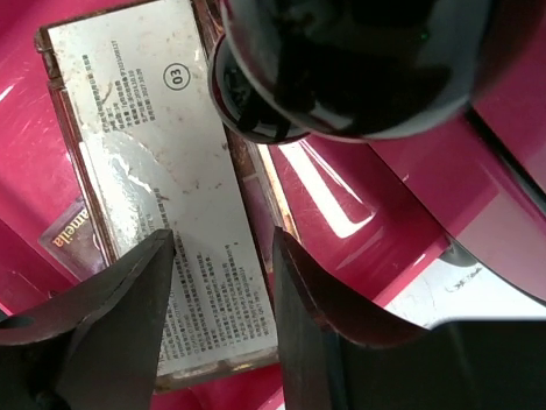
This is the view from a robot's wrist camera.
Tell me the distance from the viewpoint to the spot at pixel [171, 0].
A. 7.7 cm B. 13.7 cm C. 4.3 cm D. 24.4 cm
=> B
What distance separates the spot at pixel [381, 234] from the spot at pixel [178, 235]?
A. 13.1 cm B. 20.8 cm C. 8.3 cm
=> C
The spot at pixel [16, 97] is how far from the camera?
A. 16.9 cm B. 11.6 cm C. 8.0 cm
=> A
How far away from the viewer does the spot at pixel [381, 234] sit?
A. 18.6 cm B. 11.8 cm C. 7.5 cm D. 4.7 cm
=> A
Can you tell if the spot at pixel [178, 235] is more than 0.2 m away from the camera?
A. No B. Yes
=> A
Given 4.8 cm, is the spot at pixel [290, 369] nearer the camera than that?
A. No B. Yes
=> A
